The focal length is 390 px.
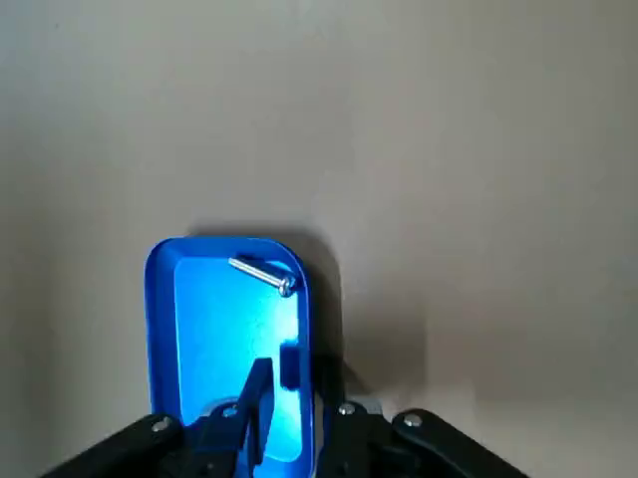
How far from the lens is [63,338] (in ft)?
0.80

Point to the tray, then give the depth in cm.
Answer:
(204, 329), 18.1 cm

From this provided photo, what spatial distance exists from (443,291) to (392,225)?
30 mm

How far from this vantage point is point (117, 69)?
0.677ft

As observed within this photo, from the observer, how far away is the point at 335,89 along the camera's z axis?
0.498ft

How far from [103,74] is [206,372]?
171 mm

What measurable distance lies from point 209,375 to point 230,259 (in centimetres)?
5.9

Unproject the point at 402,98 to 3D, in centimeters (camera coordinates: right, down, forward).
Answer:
(3.0, -5.2, 14.0)

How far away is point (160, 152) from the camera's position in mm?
196

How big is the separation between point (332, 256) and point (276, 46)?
9.2 cm

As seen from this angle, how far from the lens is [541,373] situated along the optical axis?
0.417 ft

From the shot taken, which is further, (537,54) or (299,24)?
(299,24)

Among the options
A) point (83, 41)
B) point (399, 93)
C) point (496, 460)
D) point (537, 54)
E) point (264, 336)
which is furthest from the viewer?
point (83, 41)

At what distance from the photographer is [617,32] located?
4.41 inches

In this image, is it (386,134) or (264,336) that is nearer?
(386,134)

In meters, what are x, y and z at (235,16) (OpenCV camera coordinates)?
(-0.038, -0.100, 0.170)

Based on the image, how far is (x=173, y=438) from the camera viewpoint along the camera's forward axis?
102 millimetres

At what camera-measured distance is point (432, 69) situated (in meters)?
0.14
